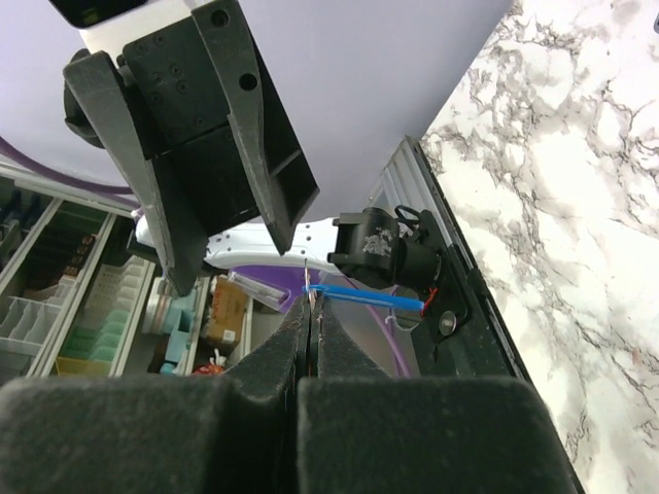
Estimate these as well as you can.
Of the point at (x=269, y=466) and the table at (x=576, y=185), the one sitting further away is the table at (x=576, y=185).
The segment joining the point at (x=374, y=269) and the table at (x=576, y=185) has a length of 22.2 cm.
Measured in 3D, the distance from the point at (x=451, y=344) to the point at (x=526, y=60) is 36.1 cm.
The photo places the point at (x=551, y=434) at a depth of 3.0 cm.
